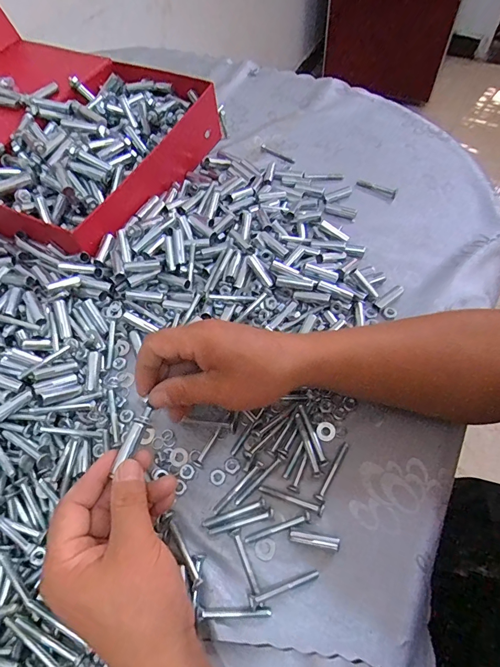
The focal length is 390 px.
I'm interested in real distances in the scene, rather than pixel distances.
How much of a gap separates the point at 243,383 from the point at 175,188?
325mm

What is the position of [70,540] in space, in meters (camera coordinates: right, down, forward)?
(-0.112, 0.129, 0.244)

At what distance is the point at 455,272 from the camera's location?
440 mm

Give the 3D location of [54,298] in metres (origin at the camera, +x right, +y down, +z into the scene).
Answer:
(-0.199, -0.035, 0.398)

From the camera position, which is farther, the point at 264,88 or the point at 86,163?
the point at 264,88

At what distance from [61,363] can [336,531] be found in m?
0.29

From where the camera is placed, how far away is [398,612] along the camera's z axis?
0.29 meters

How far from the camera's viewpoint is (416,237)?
0.48 meters

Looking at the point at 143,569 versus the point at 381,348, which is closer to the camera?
the point at 143,569

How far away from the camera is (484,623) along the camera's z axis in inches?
16.73

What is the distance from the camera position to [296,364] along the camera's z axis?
29.9 cm

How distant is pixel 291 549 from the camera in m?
0.31

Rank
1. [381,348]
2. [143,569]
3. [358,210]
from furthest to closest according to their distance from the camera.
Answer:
[358,210] > [381,348] > [143,569]

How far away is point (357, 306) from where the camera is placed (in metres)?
0.42

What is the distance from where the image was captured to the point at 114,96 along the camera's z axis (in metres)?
0.54

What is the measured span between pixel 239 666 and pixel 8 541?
0.20m

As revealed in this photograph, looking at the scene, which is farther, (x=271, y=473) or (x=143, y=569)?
(x=271, y=473)

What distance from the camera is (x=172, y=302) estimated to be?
0.43 meters

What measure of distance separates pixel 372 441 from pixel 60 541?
0.26 m

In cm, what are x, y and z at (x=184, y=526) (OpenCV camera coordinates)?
(-5.5, 16.1, 32.6)

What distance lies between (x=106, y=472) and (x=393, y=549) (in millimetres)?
232

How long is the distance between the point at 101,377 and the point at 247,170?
0.34 meters

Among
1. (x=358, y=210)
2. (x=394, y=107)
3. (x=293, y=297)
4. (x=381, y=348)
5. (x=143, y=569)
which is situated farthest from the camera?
(x=394, y=107)
